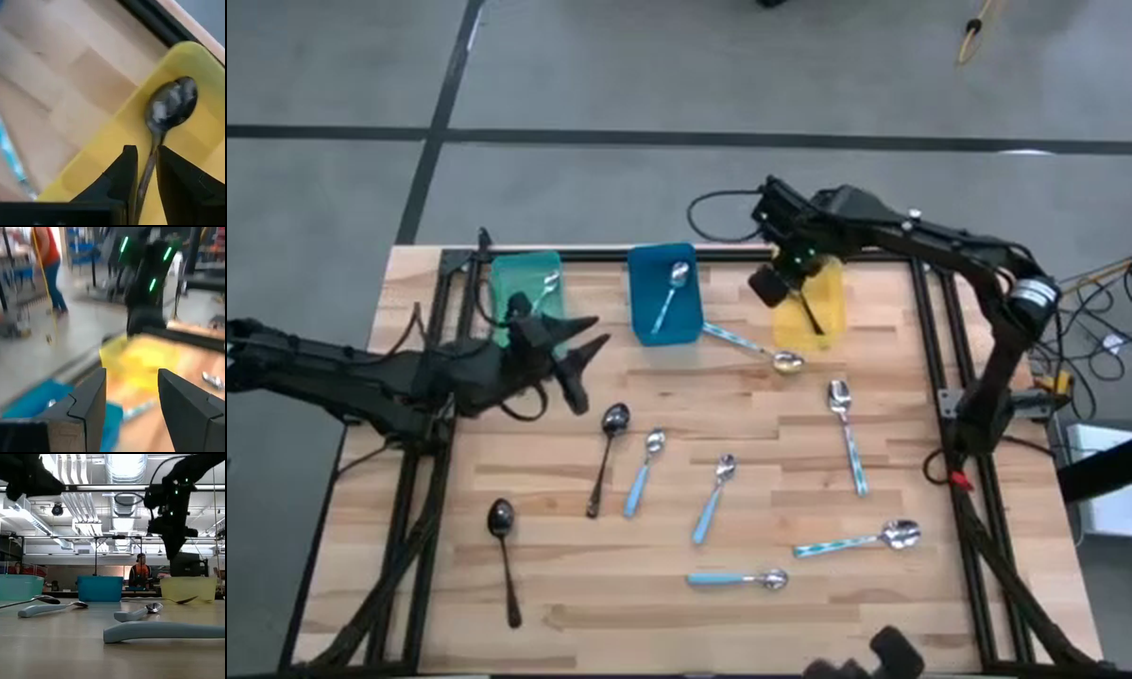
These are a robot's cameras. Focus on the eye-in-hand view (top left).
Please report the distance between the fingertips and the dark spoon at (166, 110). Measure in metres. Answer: approx 0.110 metres
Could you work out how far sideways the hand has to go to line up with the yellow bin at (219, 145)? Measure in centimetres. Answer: 9.0 centimetres right, more or less.
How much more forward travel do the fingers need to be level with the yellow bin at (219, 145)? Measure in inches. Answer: About 4.9 inches, forward only.
